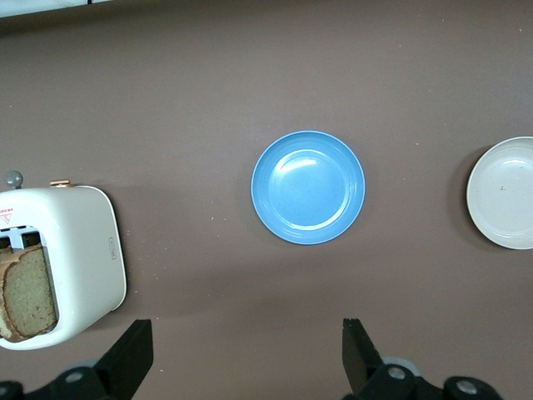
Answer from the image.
A card covers exactly one half of the image, right or left. Which half must it be if the toaster @ (67, 217) is showing?
right
Tearing strips off a print of this image starting at its bottom, which of the slice @ (28, 314) or the toaster @ (67, 217) is torn away first?
the slice
If the camera panned right, would the toaster @ (67, 217)'s distance from the centre of the view grow?
yes
